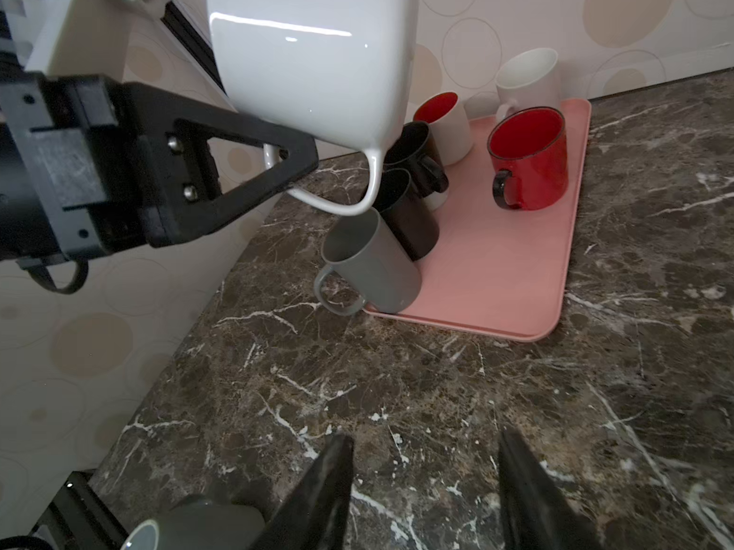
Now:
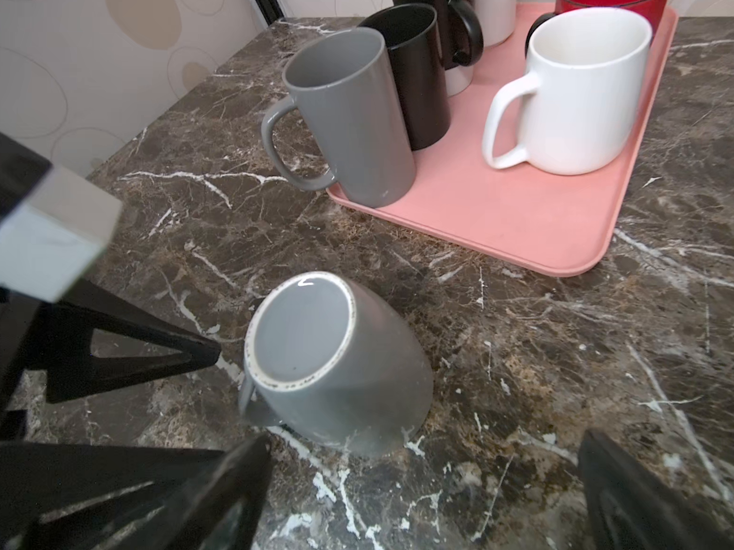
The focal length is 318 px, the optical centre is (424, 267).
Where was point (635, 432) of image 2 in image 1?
[599, 448]
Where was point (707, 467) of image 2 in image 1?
[650, 463]
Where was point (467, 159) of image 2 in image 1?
[456, 256]
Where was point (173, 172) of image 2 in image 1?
[250, 313]
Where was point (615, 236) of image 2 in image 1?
[568, 299]
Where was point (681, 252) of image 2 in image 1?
[616, 302]
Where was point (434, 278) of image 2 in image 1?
[447, 359]
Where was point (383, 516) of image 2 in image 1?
[441, 543]
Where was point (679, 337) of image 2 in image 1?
[622, 370]
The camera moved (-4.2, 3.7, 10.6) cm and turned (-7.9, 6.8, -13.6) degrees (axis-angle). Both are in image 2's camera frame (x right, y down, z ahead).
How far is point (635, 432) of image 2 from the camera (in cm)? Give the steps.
Match in image 1: (599, 448)
Lens distortion: small, but non-square pixels can throw off triangulation
Depth ≈ 17.9 cm
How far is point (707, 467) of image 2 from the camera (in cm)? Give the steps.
Match in image 1: (650, 463)
Lens distortion: small, but non-square pixels can throw off triangulation
Depth ≈ 16.5 cm
